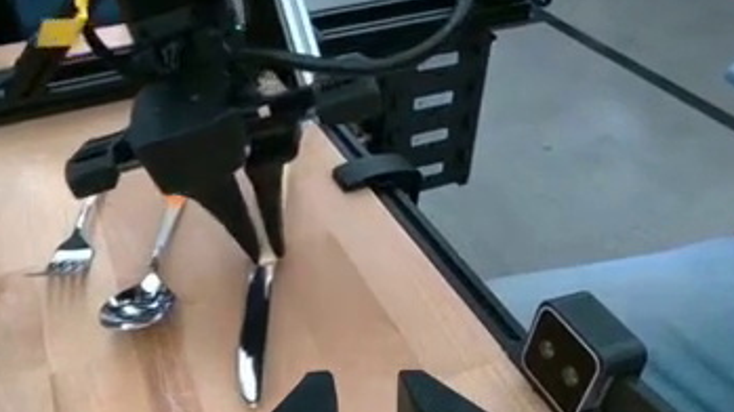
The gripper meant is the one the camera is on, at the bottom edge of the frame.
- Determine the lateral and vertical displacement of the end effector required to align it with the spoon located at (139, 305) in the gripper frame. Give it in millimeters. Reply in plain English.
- The in-plane displacement from the gripper axis to the spoon located at (139, 305) amounts to 100mm left and 94mm down.
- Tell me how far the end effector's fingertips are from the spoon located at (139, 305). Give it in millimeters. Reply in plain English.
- Distance from the claw tips to the spoon located at (139, 305) is estimated at 294mm.
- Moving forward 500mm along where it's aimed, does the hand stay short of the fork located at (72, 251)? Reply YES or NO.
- NO
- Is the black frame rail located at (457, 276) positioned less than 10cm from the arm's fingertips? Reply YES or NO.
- NO
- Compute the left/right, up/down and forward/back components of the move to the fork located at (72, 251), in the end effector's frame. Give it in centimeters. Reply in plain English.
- The fingertips will meet the fork located at (72, 251) after a gripper-frame move of 15.4cm left, 8.0cm down and 31.7cm forward.
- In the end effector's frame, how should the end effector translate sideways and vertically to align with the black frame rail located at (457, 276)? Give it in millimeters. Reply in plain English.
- The sideways and vertical offset from the gripper's axis to the black frame rail located at (457, 276) is 85mm right and 85mm down.
